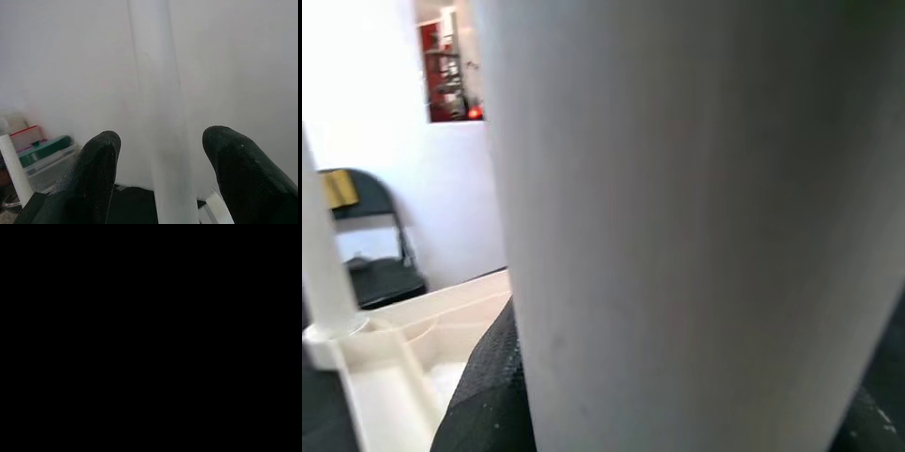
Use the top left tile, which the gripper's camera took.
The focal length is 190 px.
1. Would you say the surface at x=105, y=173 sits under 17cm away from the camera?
yep
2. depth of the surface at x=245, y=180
Around 6.6cm.
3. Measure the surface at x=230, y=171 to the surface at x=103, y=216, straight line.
About 5.0cm, straight-line.
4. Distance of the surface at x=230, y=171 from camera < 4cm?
nope
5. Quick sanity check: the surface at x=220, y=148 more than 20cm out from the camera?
nope
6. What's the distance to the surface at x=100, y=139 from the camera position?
Roughly 8.5cm from the viewpoint.
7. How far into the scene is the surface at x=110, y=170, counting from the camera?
Estimated at 7.8cm.
